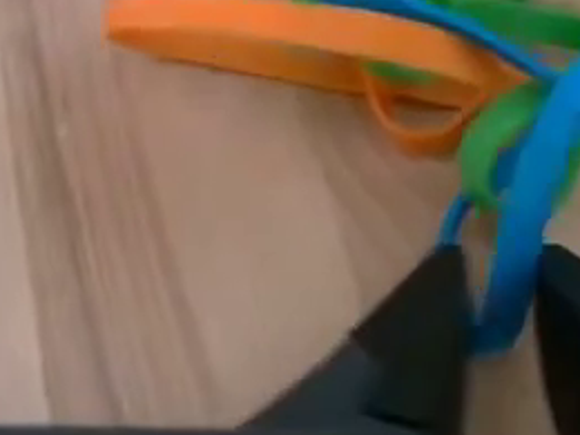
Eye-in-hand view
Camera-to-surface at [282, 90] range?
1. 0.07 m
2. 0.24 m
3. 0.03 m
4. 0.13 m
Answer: 4
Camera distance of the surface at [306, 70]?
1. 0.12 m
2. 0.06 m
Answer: 1
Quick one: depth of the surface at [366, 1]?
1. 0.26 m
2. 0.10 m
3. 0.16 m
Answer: 2
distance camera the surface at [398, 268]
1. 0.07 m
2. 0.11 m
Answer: 2
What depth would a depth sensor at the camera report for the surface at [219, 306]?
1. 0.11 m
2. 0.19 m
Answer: 1
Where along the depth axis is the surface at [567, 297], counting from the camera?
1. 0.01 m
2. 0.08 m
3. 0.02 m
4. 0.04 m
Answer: 2
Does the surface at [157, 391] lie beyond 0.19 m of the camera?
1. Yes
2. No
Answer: 2
